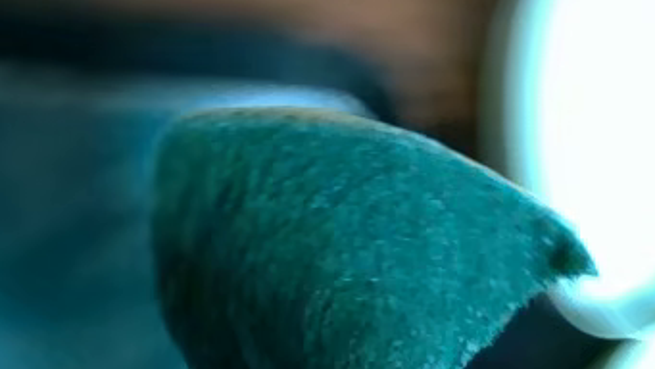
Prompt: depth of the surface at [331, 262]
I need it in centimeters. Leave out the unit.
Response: 8

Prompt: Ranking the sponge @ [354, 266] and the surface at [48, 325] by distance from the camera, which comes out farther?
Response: surface at [48, 325]

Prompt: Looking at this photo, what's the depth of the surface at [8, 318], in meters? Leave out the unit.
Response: 0.15

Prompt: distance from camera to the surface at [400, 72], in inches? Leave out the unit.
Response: 9

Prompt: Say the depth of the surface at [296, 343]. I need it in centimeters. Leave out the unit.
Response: 8

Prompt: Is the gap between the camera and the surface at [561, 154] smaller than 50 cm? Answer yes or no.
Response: yes

